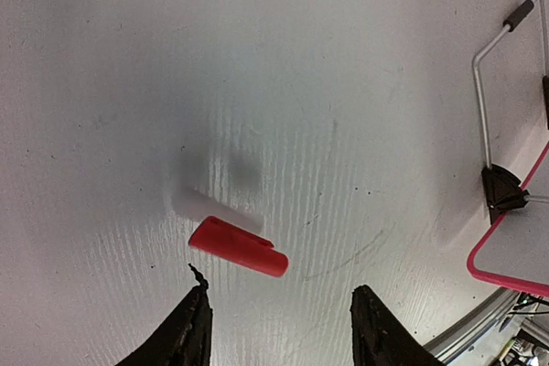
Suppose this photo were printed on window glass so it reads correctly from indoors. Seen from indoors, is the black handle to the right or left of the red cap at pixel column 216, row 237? right
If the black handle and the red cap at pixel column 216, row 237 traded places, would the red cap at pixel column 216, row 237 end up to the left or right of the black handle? right
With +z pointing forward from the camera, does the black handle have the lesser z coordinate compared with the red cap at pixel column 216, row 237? no
